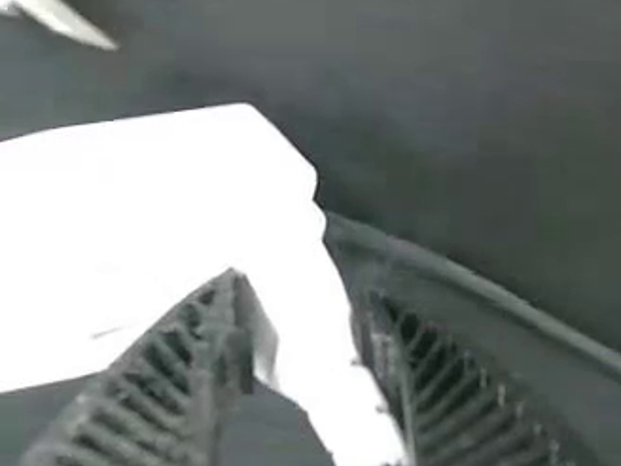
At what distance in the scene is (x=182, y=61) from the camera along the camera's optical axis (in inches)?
4.95

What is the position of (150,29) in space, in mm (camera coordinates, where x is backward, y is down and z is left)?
(-124, -29, 23)

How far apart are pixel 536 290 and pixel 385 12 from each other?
50 mm

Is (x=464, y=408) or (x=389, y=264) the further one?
(x=389, y=264)

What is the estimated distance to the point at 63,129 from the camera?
129 millimetres

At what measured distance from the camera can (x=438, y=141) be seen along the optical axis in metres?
0.129

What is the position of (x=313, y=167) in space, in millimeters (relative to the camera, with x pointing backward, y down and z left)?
(-127, -10, 0)

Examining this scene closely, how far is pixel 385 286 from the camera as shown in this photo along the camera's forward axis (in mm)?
137

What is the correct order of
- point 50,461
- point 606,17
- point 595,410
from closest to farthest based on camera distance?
point 50,461 → point 606,17 → point 595,410

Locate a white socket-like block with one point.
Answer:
(105, 241)

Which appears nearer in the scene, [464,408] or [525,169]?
[464,408]

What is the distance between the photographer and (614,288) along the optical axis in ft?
0.447

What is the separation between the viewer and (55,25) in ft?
0.409

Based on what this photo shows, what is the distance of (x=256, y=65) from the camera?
126 mm

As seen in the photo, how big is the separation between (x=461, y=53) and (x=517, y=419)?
0.055 metres

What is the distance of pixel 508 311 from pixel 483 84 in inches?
1.46

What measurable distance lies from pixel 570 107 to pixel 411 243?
0.105 feet

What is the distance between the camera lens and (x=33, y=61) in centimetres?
12.6
